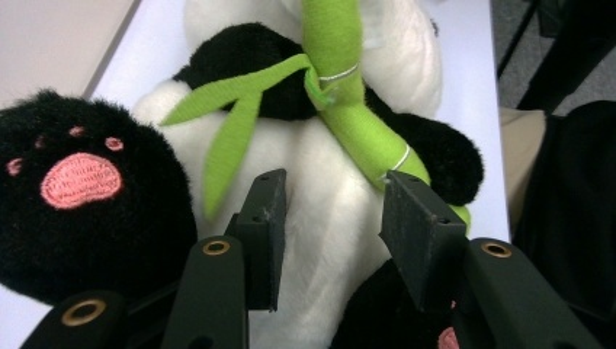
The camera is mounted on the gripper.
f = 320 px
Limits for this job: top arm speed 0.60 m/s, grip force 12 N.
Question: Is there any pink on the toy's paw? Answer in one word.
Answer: Yes

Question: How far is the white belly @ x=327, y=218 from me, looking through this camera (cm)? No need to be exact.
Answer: 10

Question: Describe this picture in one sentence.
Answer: A black and white plush panda with a green fabric bamboo stalk lies on a white surface, with dark gripper jaws over its body.

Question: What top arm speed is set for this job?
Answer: The top arm speed is set to 0.60 m/s.

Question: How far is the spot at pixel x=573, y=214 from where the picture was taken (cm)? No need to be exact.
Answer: 28

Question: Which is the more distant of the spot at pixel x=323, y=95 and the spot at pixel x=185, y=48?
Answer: spot at pixel x=185, y=48

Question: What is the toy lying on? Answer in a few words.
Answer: A smooth white surface

